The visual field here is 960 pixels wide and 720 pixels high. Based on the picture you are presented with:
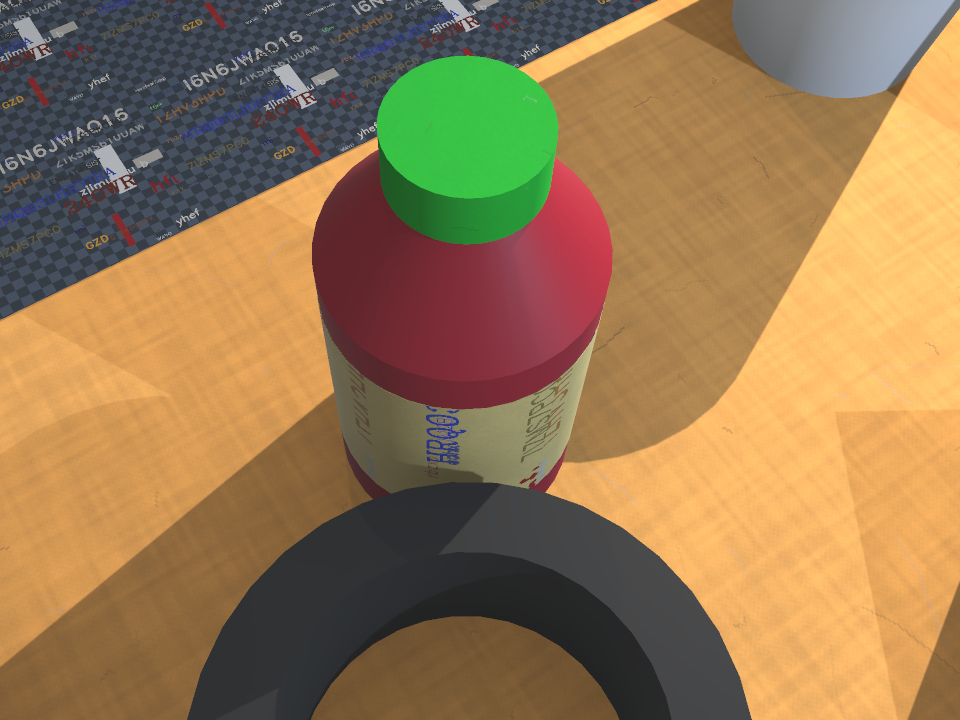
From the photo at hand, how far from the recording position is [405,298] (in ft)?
0.65

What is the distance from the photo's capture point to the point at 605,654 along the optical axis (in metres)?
0.24

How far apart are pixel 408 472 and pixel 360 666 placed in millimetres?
50

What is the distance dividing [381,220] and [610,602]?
3.43 inches

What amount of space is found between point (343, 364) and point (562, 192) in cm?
5.6

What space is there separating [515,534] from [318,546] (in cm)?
4.0

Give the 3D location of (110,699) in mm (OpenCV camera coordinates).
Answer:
(-84, 77, 255)

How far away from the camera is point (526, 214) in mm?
188

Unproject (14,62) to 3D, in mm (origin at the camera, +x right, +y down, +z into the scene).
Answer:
(-577, -369, 1388)

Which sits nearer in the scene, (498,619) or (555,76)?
(498,619)

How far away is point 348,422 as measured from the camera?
250 millimetres

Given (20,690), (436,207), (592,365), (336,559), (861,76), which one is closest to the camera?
(436,207)

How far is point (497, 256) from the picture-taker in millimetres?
193

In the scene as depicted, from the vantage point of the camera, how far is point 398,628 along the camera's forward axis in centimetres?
26.3

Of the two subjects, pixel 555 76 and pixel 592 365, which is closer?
pixel 592 365

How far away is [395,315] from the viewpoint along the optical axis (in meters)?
0.20

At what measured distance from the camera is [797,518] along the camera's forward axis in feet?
0.92
